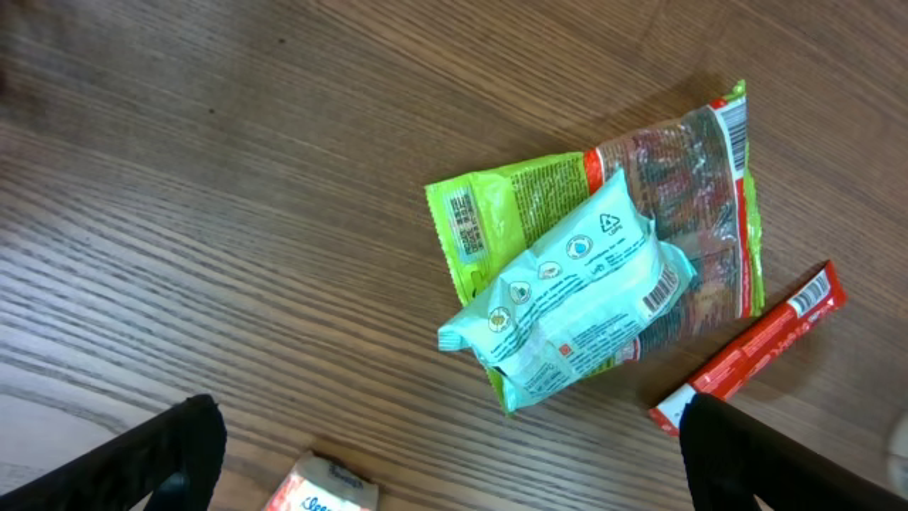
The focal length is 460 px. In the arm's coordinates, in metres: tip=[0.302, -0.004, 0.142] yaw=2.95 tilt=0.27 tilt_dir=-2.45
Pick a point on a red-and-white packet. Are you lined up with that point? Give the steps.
Red-and-white packet: at (745, 355)
Going straight down, the gripper lands at: (403, 247)
Gap right in the picture ≈ 0.213 m
Gap up in the picture ≈ -0.075 m
Picture right, in the arm's axes = (cos(yaw), sin(yaw)) = (cos(2.95), sin(2.95)) = (-0.982, 0.190)
Picture up, in the arm's axes = (-sin(yaw), cos(yaw)) = (-0.190, -0.982)
Move = gap right × picture right + gap up × picture up = 0.213 × (-0.982, 0.190) + (-0.075) × (-0.190, -0.982) = (-0.195, 0.114) m
Goal = tip + move = (0.302, -0.004) + (-0.195, 0.114) = (0.107, 0.110) m
Distance to move = √((-0.195)² + 0.114²) = 0.226 m
Lined up (within 0.02 m)? 0.226 ≥ 0.02, so no
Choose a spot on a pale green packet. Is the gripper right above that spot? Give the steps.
Pale green packet: at (572, 300)
Going straight down, the gripper lands at: (403, 247)
Gap right in the picture ≈ 0.080 m
Gap up in the picture ≈ -0.021 m
Picture right, in the arm's axes = (cos(yaw), sin(yaw)) = (cos(2.95), sin(2.95)) = (-0.982, 0.190)
Picture up, in the arm's axes = (-sin(yaw), cos(yaw)) = (-0.190, -0.982)
Move = gap right × picture right + gap up × picture up = 0.080 × (-0.982, 0.190) + (-0.021) × (-0.190, -0.982) = (-0.075, 0.036) m
Goal = tip + move = (0.302, -0.004) + (-0.075, 0.036) = (0.227, 0.032) m
Distance to move = √((-0.075)² + 0.036²) = 0.083 m
Lined up (within 0.02 m)? 0.083 ≥ 0.02, so no
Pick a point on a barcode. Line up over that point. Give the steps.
Barcode: at (815, 291)
Going straight down, the gripper lands at: (403, 247)
Gap right in the picture ≈ 0.263 m
Gap up in the picture ≈ -0.036 m
Picture right, in the arm's axes = (cos(yaw), sin(yaw)) = (cos(2.95), sin(2.95)) = (-0.982, 0.190)
Picture up, in the arm's axes = (-sin(yaw), cos(yaw)) = (-0.190, -0.982)
Move = gap right × picture right + gap up × picture up = 0.263 × (-0.982, 0.190) + (-0.036) × (-0.190, -0.982) = (-0.251, 0.085) m
Goal = tip + move = (0.302, -0.004) + (-0.251, 0.085) = (0.051, 0.081) m
Distance to move = √((-0.251)² + 0.085²) = 0.265 m
Lined up before moving (within 0.02 m)? 0.265 ≥ 0.02, so no
